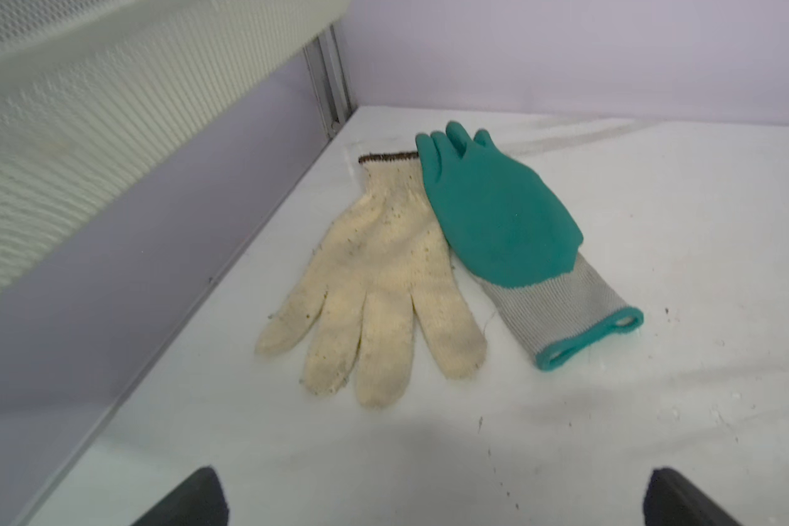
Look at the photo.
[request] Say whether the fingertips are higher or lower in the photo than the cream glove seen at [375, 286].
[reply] Lower.
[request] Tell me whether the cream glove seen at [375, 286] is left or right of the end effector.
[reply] Left.
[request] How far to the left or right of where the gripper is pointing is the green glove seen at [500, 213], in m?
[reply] 0.038 m to the right.
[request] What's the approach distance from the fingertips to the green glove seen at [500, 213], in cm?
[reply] Approximately 19.7 cm.
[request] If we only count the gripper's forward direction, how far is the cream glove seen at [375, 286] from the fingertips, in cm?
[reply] Approximately 17.3 cm.
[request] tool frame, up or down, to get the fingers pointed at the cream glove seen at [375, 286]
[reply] Down.
